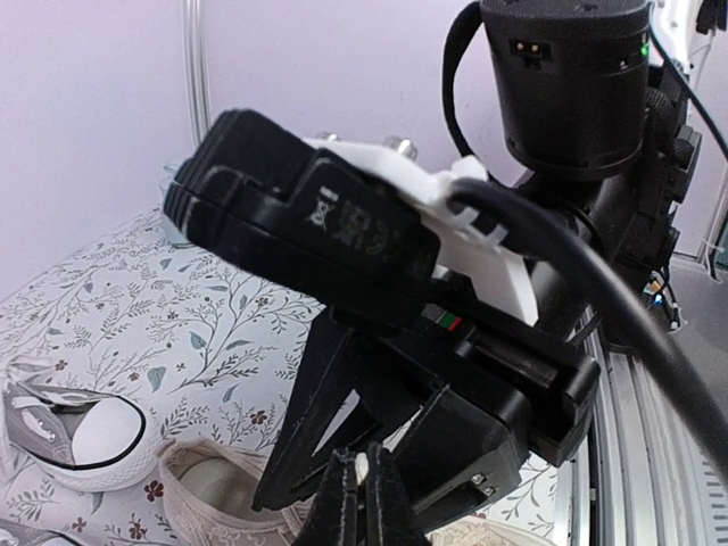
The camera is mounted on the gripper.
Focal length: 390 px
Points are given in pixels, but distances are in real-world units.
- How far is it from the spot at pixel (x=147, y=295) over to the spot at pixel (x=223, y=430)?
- Around 9.5 inches
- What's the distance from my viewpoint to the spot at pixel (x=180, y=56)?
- Around 25.5 inches
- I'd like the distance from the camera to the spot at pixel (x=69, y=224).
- Around 20.2 inches
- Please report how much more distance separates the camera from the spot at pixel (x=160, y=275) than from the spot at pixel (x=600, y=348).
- Around 4.7 inches
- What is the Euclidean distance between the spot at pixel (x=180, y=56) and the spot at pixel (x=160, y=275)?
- Around 19.0 inches
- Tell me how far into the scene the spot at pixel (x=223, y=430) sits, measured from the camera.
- Around 11.0 inches
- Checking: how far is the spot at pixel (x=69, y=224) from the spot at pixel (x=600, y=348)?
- Around 30.1 inches
